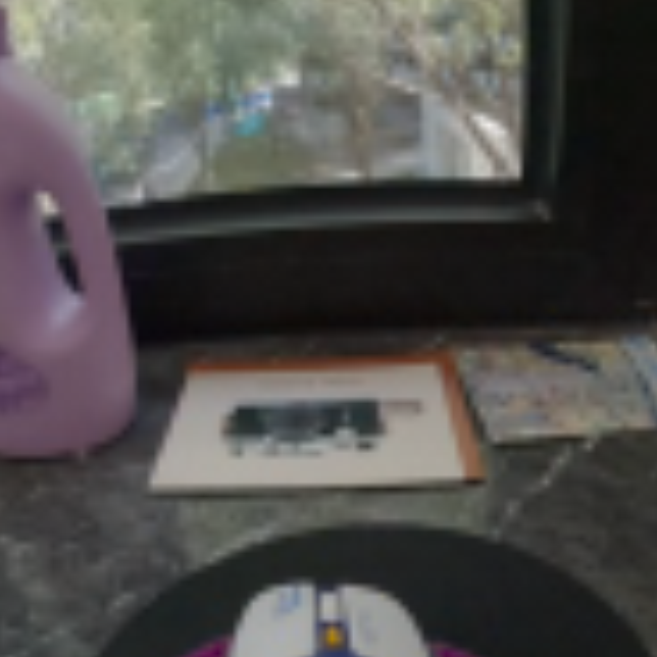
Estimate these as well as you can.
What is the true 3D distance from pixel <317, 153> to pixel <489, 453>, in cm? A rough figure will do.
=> About 23cm.
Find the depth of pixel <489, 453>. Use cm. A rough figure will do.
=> About 30cm.
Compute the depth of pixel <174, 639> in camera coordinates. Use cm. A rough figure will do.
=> About 21cm.
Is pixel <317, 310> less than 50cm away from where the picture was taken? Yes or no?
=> Yes.
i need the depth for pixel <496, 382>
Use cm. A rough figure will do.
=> About 36cm.
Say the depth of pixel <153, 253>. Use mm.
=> About 378mm.
